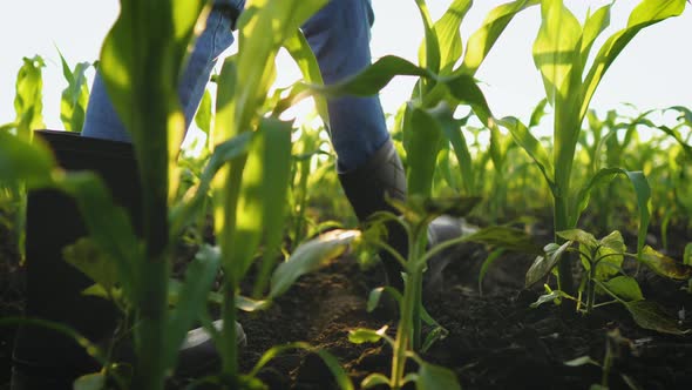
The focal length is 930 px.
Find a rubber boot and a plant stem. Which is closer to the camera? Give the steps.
Rubber boot: at (374, 200), depth ≈ 188.8 cm
Plant stem: at (229, 331), depth ≈ 116.5 cm
Depths: 116.5 < 188.8
Closer: plant stem
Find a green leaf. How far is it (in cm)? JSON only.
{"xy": [262, 200], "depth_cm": 108.8}
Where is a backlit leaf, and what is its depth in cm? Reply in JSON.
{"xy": [310, 259], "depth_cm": 116.3}
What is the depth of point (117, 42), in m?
1.073
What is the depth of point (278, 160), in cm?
108.0
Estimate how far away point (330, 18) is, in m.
1.790
